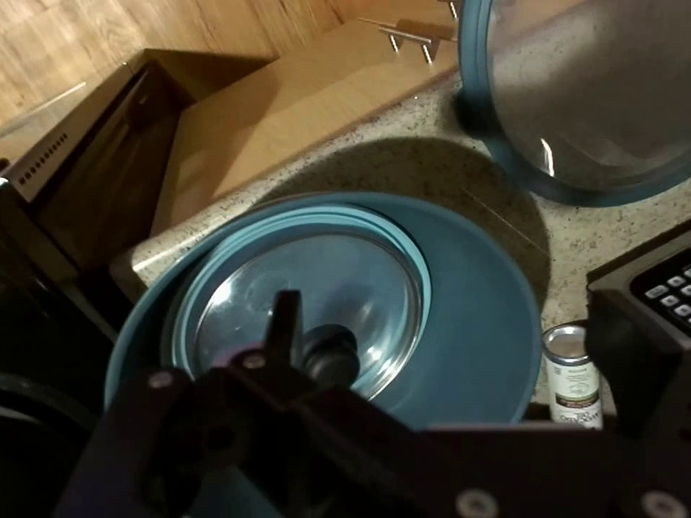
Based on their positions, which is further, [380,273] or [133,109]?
[133,109]

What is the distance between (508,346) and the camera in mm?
400

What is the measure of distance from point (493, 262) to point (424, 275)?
0.088 meters

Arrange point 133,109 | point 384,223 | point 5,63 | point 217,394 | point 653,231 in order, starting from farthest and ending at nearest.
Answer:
point 5,63 → point 133,109 → point 653,231 → point 384,223 → point 217,394

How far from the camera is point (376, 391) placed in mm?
476

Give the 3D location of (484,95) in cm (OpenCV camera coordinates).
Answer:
(10.5, -12.5, 40.2)

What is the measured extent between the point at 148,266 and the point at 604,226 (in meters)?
0.414

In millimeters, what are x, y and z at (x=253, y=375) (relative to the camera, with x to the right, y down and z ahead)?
(-19, 24, 110)

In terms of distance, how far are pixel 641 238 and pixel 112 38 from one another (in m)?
1.053

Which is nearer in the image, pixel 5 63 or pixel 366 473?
pixel 366 473

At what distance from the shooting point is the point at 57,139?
473mm

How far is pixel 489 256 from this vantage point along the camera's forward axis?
349 millimetres

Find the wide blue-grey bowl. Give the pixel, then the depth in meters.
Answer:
(483,345), 0.424 meters

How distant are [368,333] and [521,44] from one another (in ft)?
0.843

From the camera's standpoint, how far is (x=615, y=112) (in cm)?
44.5

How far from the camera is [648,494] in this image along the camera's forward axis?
0.070 meters

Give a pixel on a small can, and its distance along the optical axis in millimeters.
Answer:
(572, 381), 527 millimeters

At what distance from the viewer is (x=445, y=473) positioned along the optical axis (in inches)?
2.89

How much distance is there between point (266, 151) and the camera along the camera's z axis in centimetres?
61.6
